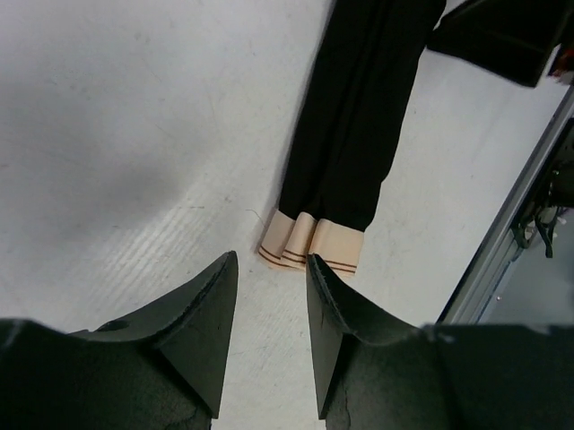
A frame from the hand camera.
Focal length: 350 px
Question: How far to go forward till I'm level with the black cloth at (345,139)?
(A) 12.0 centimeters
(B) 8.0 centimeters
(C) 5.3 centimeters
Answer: (A) 12.0 centimeters

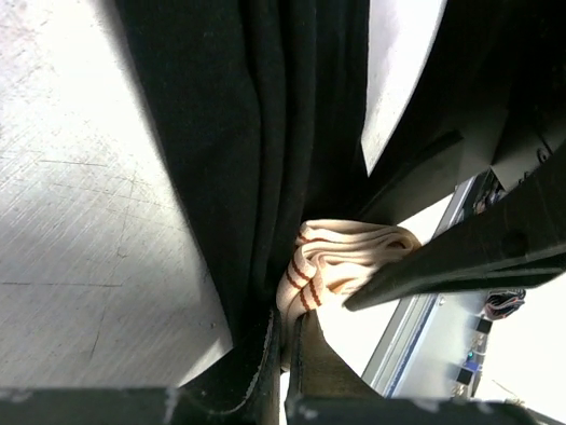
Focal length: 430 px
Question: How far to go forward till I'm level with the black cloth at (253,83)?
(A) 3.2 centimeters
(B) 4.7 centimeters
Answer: (A) 3.2 centimeters

